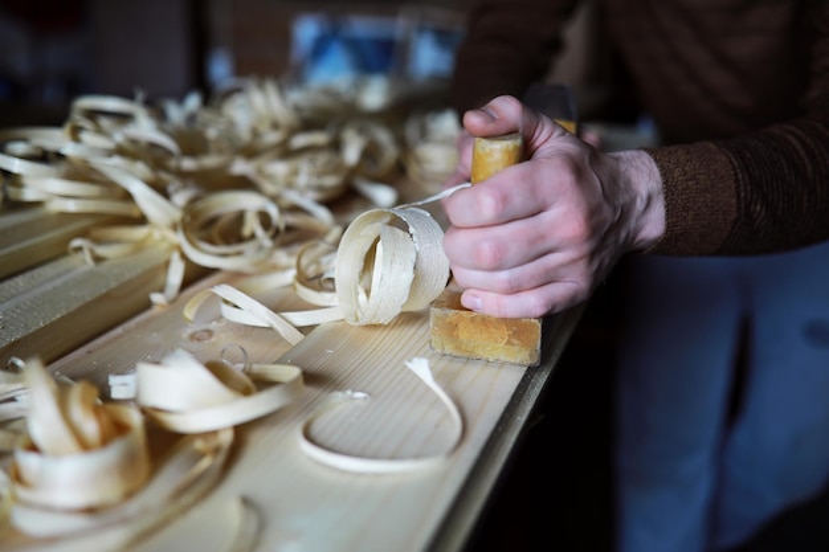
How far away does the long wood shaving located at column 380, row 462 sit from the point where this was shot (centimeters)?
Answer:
~67.3 cm
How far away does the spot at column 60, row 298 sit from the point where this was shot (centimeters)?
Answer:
~85.5 cm
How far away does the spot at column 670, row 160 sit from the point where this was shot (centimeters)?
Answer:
~83.9 cm
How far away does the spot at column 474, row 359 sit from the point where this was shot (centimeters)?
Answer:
~79.2 cm
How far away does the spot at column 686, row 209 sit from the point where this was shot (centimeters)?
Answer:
~84.5 cm
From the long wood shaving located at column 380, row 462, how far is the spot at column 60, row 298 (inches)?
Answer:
~12.0 in
